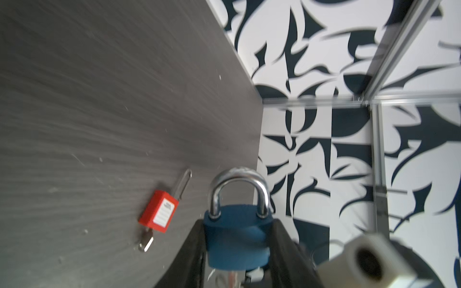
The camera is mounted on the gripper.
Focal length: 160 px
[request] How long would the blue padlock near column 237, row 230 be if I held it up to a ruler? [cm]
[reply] 5.2
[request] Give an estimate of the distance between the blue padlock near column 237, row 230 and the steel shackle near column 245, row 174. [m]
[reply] 0.028
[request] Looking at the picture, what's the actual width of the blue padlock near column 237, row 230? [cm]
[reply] 3.7
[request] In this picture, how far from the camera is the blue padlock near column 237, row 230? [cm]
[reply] 8.1
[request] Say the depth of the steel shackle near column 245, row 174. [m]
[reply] 0.076
